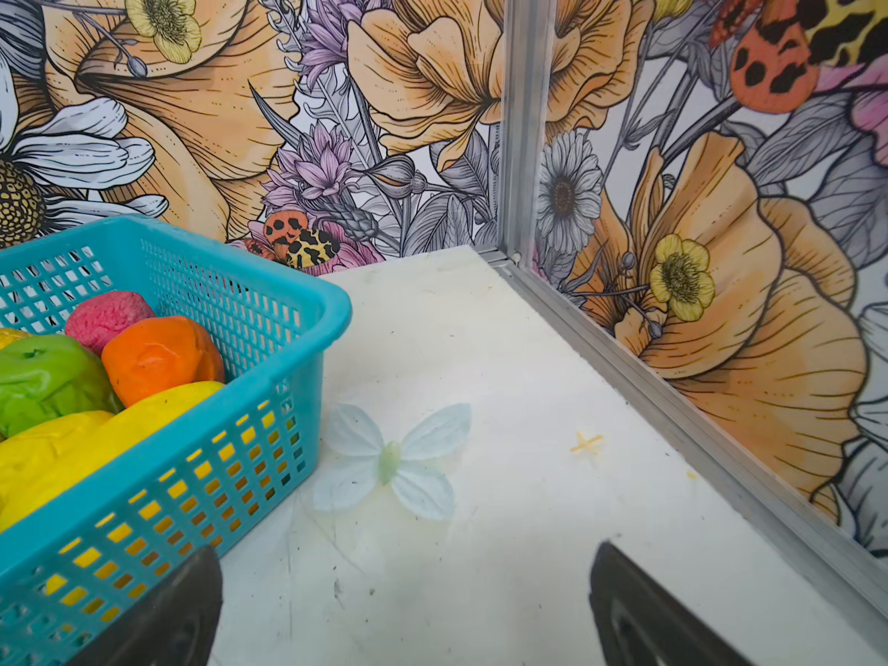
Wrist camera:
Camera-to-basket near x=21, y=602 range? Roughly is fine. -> 0.12 m
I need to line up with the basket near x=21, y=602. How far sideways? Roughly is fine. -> 0.12 m to the left
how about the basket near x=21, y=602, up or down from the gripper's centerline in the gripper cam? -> down
